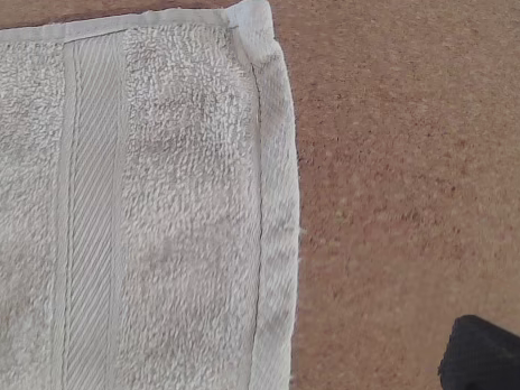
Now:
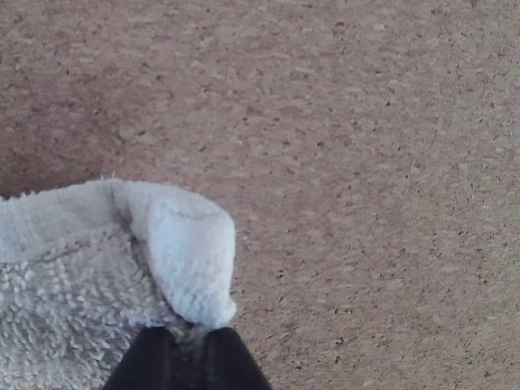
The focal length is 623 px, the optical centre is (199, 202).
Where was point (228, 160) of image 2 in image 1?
[287, 10]
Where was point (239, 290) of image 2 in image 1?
[289, 64]
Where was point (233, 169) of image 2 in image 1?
[289, 13]
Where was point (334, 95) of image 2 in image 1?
out of view
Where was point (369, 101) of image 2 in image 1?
out of view
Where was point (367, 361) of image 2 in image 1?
[354, 109]
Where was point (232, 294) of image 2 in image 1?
[286, 65]
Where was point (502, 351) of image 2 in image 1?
[436, 123]
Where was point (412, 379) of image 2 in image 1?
[381, 126]
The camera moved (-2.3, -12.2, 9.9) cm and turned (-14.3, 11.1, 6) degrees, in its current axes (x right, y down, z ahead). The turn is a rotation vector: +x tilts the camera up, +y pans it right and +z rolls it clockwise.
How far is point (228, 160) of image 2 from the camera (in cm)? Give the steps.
Match in image 1: (287, 10)
Lens distortion: too large to triangulate
Depth by eye ≈ 10.2 cm
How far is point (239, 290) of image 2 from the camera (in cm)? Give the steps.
Match in image 1: (289, 64)
Lens distortion: small
Corrected for the turn = (289, 64) rotated by (14.3, -11.1, -6) degrees = (145, -114)
Shift in y = -114 - 290 = -404 px
Pixels from centre = -114 - 202 = -316 px
Depth = (focal length × move down - pixels from centre × move ahead) / shift = (623 × (-12.2) - (-316) × 9.9) / (-404) = (-7600.6 - (-3128.4)) / (-404) = -4472.2 / (-404) = 11.1 cm
